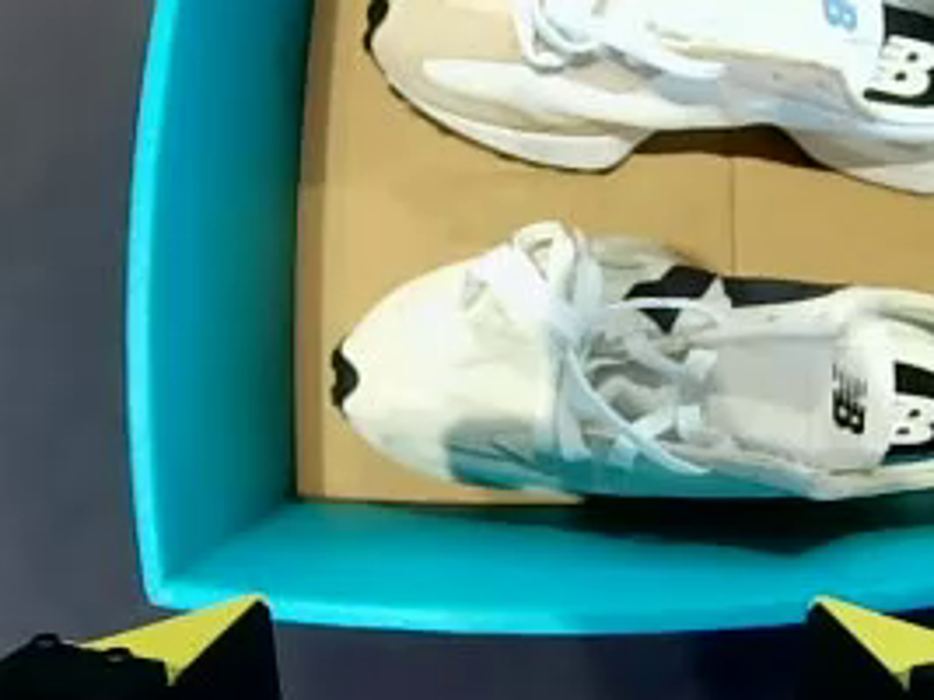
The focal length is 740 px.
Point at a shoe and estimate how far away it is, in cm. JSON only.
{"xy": [568, 358], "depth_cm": 24.8}
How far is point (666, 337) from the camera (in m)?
0.253
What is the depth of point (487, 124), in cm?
30.2
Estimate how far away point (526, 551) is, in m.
0.259
